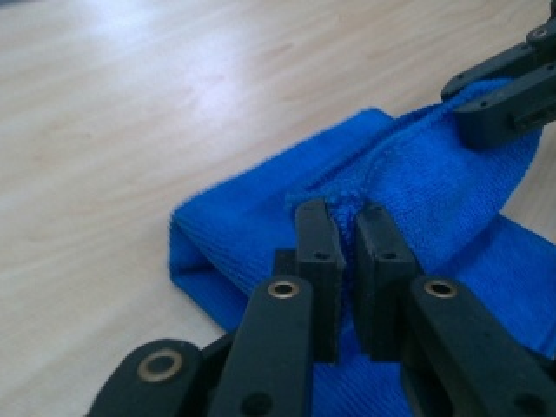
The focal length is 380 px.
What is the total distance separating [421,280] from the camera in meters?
0.069

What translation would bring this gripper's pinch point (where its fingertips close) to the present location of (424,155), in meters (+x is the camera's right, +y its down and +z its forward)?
(0.041, -0.028, 0.032)

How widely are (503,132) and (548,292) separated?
8.6 centimetres

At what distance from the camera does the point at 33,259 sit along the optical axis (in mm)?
180

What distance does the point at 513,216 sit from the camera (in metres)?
0.207

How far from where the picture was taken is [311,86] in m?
0.274

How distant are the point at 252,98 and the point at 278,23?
11.1 cm

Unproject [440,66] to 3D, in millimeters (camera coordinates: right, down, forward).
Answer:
(133, -116, 299)

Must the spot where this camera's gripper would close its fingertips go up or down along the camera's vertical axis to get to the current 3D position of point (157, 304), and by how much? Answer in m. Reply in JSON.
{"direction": "down", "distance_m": 0.035}

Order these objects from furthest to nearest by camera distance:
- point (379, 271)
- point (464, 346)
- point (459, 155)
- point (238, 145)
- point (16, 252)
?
point (238, 145)
point (16, 252)
point (459, 155)
point (379, 271)
point (464, 346)

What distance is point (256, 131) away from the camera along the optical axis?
0.241m

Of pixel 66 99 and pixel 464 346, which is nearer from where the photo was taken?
pixel 464 346

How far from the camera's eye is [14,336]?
0.520 feet

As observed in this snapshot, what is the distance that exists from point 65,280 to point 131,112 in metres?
0.120

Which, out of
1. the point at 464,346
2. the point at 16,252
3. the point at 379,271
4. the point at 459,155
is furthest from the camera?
the point at 16,252

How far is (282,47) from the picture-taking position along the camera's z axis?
304 millimetres

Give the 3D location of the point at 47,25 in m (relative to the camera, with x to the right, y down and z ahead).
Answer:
(-0.183, -0.146, 0.309)

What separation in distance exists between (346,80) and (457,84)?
0.121 meters

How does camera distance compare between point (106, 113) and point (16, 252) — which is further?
point (106, 113)

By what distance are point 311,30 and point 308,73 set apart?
68mm

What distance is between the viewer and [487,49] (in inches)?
12.70

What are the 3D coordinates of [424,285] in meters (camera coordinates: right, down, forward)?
(0.027, 0.014, 0.067)

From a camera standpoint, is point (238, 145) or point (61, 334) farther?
point (238, 145)

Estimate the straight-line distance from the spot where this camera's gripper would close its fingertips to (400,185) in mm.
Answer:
26

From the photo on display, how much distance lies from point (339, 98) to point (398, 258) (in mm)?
213

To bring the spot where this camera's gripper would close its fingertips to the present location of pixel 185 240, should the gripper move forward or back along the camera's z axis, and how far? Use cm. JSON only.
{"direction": "forward", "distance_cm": 5.7}

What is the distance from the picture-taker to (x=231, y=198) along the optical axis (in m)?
0.183
